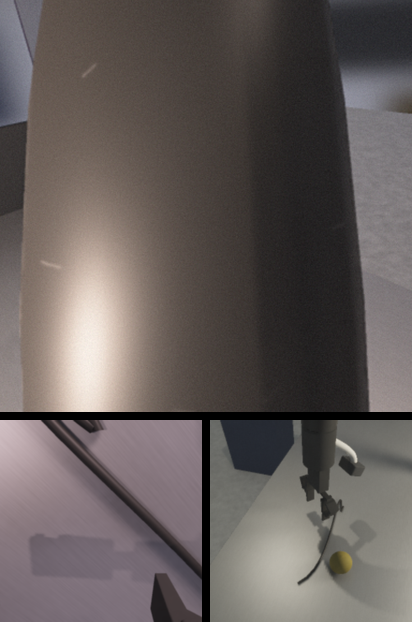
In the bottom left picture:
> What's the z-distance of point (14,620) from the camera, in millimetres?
Approximately 163 millimetres.
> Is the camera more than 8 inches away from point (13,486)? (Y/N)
N
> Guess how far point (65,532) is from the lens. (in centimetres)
About 13.8 centimetres from the camera.
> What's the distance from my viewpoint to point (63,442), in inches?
The camera is 4.5 inches from point (63,442).
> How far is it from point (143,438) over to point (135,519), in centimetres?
Around 4.2 centimetres, point to point.
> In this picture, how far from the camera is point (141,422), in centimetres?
Roughly 11.6 centimetres.
